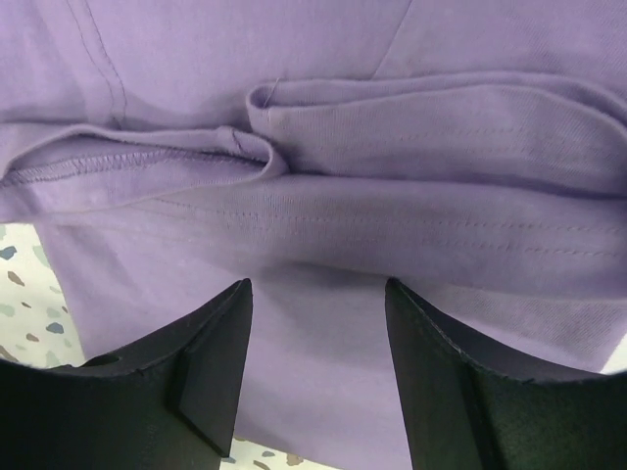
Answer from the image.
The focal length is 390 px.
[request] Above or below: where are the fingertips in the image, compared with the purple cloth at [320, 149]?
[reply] below
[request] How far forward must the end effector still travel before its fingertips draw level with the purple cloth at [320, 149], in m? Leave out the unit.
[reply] 0.024
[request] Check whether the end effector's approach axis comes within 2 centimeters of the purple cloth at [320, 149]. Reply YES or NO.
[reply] NO
